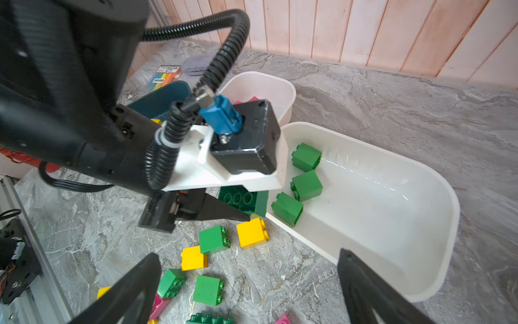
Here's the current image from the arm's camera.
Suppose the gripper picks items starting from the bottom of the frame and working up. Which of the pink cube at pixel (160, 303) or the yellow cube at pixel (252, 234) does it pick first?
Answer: the pink cube
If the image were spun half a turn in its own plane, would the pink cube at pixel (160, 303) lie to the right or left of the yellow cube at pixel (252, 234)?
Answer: right
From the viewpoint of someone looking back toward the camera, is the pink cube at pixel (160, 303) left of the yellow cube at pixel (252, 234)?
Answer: no
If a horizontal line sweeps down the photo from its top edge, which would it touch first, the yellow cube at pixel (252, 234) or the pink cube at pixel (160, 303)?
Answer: the yellow cube
